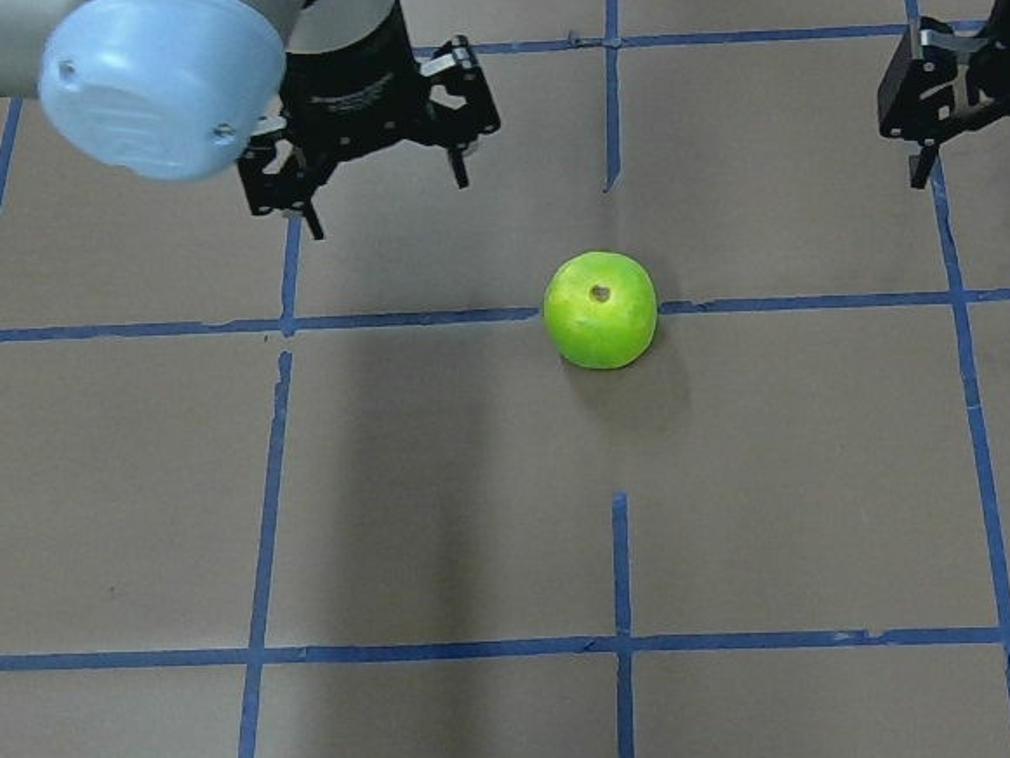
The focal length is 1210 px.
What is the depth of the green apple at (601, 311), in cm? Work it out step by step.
True size: about 7.9 cm
Opposite edges: (543, 311), (659, 311)
Apparent size = 659 - 543 = 116 px
Distance from the camera = focal length * true size / apparent size = 1210 * 7.9 / 116 = 82.4 cm
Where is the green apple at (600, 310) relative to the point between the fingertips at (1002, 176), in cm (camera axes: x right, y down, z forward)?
-21.4, 6.9, 16.7
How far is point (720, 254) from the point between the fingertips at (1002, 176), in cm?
27.8
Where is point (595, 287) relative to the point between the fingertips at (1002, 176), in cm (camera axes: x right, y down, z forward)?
-21.7, 5.4, 17.4
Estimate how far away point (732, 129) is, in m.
0.941
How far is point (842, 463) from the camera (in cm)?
82.8
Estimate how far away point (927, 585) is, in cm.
79.0
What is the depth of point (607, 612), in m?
0.794
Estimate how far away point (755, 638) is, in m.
0.780
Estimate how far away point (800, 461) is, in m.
0.828
